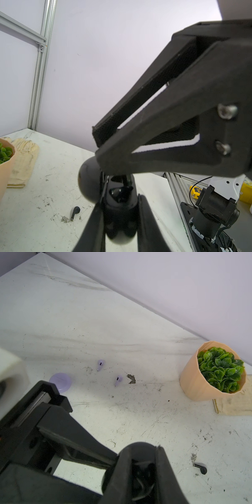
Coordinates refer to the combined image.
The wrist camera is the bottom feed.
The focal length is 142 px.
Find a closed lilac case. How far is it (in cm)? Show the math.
Position in the image: (60, 382)
Opposite edges: (54, 374), (69, 388)
Size in the image = √((69 − 54)² + (388 − 374)²) = 21 px
Real size ≈ 4.9 cm
Depth = focal length × real size ÷ size in the image = 142 × 4.9 ÷ 21 = 33.1 cm
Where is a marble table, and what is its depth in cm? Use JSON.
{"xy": [161, 405], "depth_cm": 40.4}
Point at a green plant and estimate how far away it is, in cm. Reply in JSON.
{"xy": [198, 383], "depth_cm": 34.1}
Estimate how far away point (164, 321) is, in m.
0.53
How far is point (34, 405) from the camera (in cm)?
12.0
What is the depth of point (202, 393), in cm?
35.6
